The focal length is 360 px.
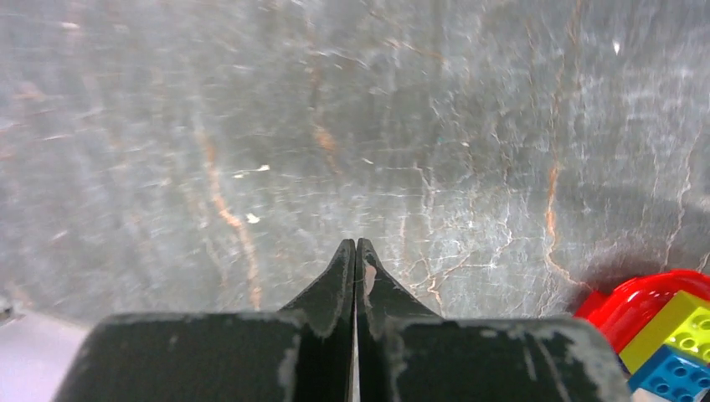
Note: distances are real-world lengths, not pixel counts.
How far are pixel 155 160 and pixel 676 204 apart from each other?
0.400 m

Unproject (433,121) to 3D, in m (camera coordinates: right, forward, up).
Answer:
(0.052, 0.258, 0.057)

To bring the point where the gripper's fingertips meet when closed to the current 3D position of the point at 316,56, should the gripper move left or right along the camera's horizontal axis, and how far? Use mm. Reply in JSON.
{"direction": "left", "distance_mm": 30}

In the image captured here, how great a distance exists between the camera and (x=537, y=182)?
259mm

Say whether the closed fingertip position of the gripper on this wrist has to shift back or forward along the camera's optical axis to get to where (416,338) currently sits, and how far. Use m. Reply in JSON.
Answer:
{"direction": "back", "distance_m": 0.117}

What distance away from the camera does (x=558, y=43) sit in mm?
228

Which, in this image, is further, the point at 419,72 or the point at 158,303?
the point at 158,303

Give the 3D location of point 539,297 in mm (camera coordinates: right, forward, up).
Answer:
(144, 289, -77)

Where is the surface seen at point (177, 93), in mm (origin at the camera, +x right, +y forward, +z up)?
(-145, 284, 86)

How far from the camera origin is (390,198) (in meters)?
0.283

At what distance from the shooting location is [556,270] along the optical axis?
279mm

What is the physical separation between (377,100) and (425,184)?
2.84 inches

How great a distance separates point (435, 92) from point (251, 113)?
0.139m

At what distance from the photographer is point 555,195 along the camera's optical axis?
0.260 metres

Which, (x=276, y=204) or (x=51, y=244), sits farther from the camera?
(x=51, y=244)

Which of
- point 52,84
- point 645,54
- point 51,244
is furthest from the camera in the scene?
point 51,244

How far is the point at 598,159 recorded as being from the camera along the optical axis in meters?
0.247

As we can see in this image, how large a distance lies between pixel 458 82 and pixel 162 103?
230 mm

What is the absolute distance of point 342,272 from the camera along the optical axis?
0.104m

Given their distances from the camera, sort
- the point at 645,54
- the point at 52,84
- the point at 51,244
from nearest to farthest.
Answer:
the point at 645,54 → the point at 52,84 → the point at 51,244

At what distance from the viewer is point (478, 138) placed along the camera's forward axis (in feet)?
0.840

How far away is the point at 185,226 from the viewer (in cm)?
32.5

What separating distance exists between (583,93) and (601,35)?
0.035 m

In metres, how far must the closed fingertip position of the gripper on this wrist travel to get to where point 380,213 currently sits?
0.140

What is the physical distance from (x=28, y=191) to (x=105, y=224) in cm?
8.3

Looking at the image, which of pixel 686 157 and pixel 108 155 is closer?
pixel 686 157

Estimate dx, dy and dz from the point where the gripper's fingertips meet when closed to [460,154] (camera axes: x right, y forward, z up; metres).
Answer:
(0.074, 0.113, 0.053)
